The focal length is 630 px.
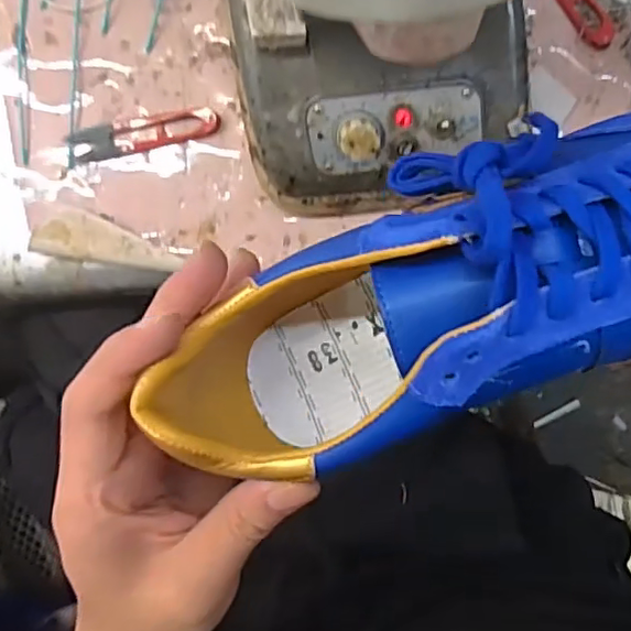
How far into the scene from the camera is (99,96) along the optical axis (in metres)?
0.462

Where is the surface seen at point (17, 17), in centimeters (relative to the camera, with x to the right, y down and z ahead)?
(-19.1, -20.2, 46.7)

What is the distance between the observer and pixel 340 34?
37.2 centimetres

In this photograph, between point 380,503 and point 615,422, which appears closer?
point 380,503

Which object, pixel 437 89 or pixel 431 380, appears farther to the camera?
pixel 437 89

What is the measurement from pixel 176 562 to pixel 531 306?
0.521ft

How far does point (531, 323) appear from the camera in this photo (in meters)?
0.174

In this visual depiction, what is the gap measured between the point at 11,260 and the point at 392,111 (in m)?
0.284

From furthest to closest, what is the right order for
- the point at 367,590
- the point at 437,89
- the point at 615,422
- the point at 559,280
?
1. the point at 615,422
2. the point at 367,590
3. the point at 437,89
4. the point at 559,280

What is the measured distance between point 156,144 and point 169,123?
0.017 metres

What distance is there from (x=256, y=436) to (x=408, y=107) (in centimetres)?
22.3

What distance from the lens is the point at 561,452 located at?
1137 millimetres

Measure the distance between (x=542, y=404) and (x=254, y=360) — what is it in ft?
3.206

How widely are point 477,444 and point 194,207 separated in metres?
0.265

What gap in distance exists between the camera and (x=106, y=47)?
0.463 m

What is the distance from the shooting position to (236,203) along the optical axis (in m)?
0.458

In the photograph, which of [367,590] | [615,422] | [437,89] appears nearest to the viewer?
[437,89]

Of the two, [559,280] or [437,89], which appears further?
[437,89]

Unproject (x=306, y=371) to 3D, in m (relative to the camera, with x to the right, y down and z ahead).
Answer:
(0.000, 0.024, 0.273)

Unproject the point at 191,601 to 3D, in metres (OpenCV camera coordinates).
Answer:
(-0.040, 0.103, 0.243)

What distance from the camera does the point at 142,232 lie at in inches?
18.38

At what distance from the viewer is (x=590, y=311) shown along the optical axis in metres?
0.178

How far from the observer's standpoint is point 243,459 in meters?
0.218
